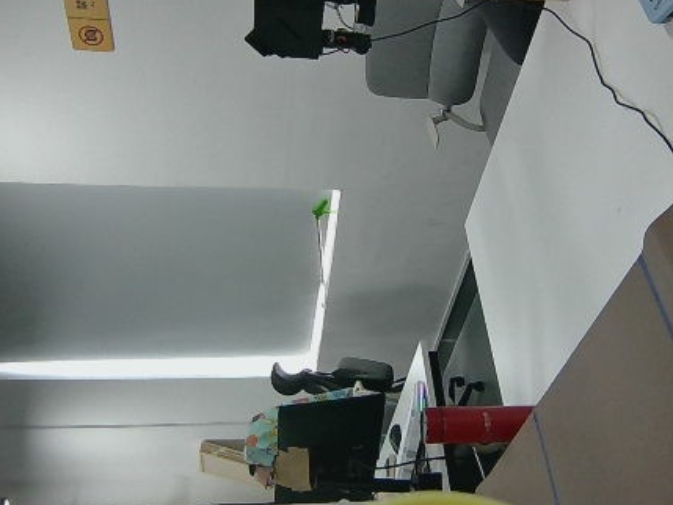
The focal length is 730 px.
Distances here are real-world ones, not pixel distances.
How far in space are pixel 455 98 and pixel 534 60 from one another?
1.325 meters

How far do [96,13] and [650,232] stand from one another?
2384mm

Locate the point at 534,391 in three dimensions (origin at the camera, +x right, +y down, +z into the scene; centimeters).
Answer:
(38.0, 26.6, 139.5)

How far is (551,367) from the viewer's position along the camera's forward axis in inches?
51.65

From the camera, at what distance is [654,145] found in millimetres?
964

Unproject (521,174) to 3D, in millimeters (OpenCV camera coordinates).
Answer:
(374, -157, 1442)

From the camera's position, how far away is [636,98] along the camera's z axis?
1.008 meters

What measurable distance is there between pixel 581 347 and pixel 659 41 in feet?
1.400

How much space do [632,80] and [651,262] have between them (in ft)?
1.180

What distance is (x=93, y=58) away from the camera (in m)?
2.798

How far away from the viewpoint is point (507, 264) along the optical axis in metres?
1.526

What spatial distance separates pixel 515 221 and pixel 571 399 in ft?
1.831

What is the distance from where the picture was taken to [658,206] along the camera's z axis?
960 millimetres

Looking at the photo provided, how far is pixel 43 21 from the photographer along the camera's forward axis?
8.737 ft

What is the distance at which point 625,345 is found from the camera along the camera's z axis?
0.847 m

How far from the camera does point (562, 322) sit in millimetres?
1265

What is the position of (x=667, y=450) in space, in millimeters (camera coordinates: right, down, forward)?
(348, 209, 760)
